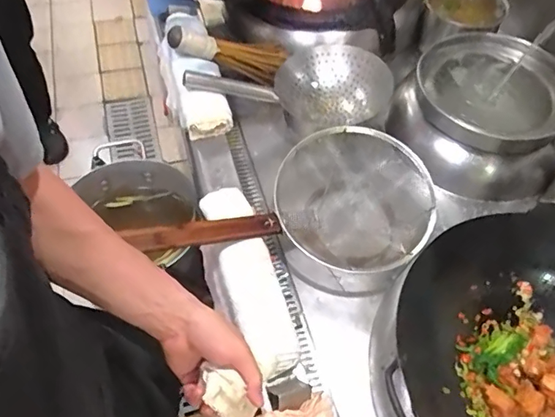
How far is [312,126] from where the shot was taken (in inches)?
39.56

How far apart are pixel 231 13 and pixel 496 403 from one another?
39.80 inches

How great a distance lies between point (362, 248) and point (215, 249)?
0.882 feet

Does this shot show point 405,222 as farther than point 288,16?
No

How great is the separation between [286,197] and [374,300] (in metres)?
0.241

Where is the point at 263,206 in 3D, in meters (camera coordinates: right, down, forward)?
(-0.028, -0.003, 0.960)

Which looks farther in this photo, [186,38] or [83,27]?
[83,27]

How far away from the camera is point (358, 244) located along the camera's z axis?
34.86 inches

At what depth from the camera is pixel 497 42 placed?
3.476 ft

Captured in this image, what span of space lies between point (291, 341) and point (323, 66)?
25.98 inches

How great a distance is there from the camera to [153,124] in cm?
198.4

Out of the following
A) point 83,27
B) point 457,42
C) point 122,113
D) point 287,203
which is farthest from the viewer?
point 83,27

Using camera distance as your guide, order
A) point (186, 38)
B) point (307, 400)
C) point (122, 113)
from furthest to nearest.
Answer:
1. point (122, 113)
2. point (186, 38)
3. point (307, 400)

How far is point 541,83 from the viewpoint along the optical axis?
39.27 inches

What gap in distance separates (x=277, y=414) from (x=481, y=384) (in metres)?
0.294

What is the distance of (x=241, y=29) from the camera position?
1.198 metres

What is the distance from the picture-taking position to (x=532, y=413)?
0.672 metres

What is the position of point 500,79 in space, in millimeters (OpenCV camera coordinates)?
(452, -261, 975)

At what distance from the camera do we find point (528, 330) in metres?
0.745

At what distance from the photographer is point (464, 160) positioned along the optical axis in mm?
957

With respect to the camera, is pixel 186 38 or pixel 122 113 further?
pixel 122 113

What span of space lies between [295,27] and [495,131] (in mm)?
516

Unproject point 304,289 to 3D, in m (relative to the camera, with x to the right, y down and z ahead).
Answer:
(0.049, 0.145, 0.860)
